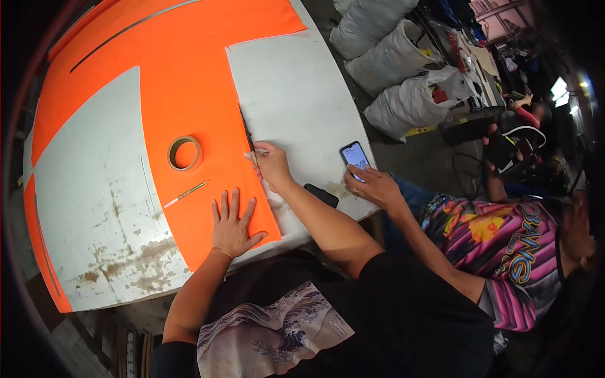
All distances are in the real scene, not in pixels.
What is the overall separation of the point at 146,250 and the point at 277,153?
0.458 metres

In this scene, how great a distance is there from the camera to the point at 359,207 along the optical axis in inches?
22.22

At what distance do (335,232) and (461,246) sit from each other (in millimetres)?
359

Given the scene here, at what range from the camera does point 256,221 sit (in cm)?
48.7

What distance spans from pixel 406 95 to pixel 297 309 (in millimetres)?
1272

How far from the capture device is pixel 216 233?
438 millimetres

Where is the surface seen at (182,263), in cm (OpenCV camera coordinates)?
(-33.1, 19.1, 42.4)

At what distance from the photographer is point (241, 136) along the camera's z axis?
46.3 centimetres

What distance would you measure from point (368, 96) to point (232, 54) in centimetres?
128.8

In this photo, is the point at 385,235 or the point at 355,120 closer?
the point at 355,120

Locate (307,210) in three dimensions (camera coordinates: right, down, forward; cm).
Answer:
(0.4, 3.6, 38.9)

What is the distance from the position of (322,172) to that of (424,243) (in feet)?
1.062

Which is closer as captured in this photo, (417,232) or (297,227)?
(417,232)

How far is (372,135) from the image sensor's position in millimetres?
1496

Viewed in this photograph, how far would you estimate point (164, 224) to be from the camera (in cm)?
40.8

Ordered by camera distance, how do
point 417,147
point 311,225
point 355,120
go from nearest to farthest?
point 311,225
point 355,120
point 417,147

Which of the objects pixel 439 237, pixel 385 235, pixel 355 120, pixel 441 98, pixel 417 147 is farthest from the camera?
pixel 417 147

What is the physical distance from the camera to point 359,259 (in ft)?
1.073

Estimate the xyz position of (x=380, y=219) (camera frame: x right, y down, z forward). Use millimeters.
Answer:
(247, 90, 603)

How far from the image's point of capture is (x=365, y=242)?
33.7cm

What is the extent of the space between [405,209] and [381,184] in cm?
8.6

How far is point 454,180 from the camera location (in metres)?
1.779
